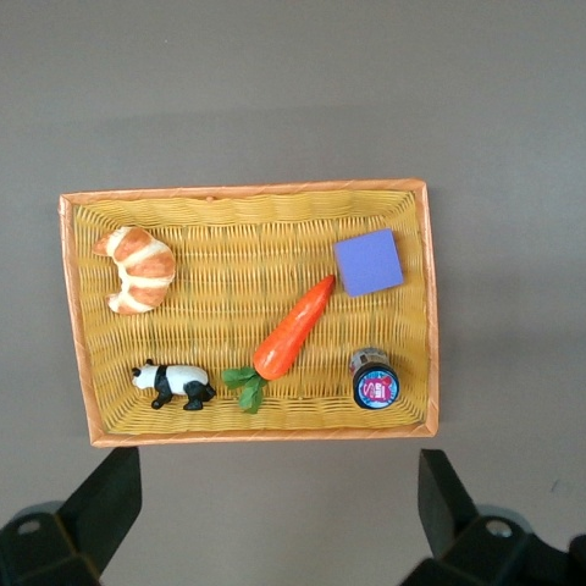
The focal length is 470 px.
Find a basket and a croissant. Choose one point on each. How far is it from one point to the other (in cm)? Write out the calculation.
Basket: pixel (252, 244), depth ≈ 56.5 cm
Croissant: pixel (143, 259), depth ≈ 51.8 cm
Gap across the image ≈ 11.6 cm
Depth gap = 56.5 - 51.8 = 4.7 cm
Distance = √(gap across the image² + depth gap²) = √(11.6² + 4.7²) = 12.5 cm
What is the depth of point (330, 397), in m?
0.580
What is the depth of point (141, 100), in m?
0.551
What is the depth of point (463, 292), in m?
0.575
